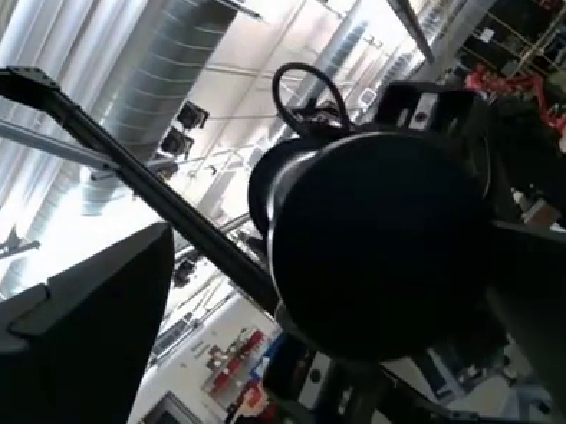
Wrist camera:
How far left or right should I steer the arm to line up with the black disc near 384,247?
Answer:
right 9 millimeters
